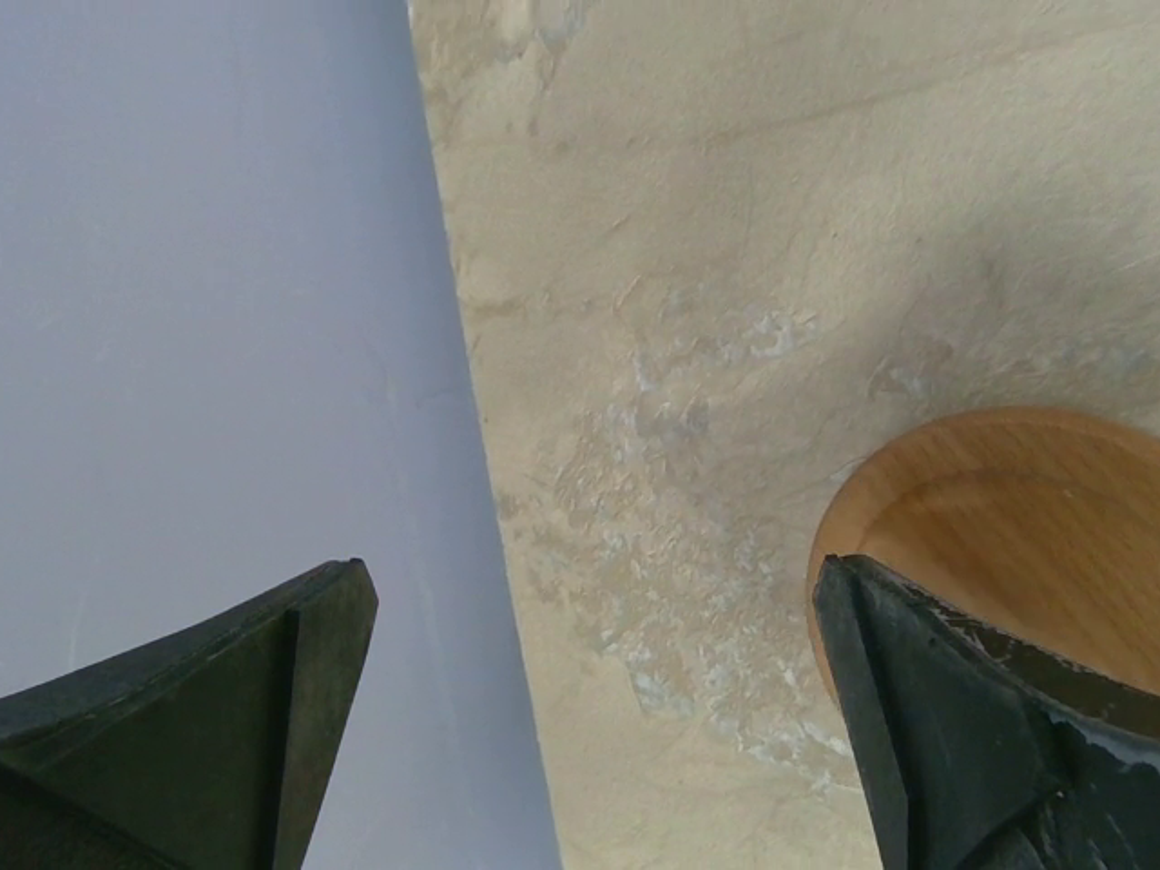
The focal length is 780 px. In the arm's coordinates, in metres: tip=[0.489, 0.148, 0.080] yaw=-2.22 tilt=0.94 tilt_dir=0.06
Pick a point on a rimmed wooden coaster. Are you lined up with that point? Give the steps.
Rimmed wooden coaster: pixel (1077, 535)
Where the gripper would land if lowered straight down: (760, 517)
Offset right in the picture ~ 0.069 m
Offset up in the picture ~ 0.011 m (measured parallel to the ground, though from here the point appears below the landing spot)
Picture right, in the arm's axes = (cos(yaw), sin(yaw)) = (cos(-2.22), sin(-2.22)) = (-0.605, -0.797)
Picture up, in the arm's axes = (-sin(yaw), cos(yaw)) = (0.797, -0.605)
Move = offset right * picture right + offset up * picture up = 0.069 * (-0.605, -0.797) + 0.011 * (0.797, -0.605) = (-0.033, -0.062) m
New position = tip + move = (0.489, 0.148) + (-0.033, -0.062) = (0.456, 0.086) m
Length of the move = sqrt((-0.033)**2 + (-0.062)**2) = 0.070 m
Lined up (within 0.02 m)? 0.070 >= 0.02, so no
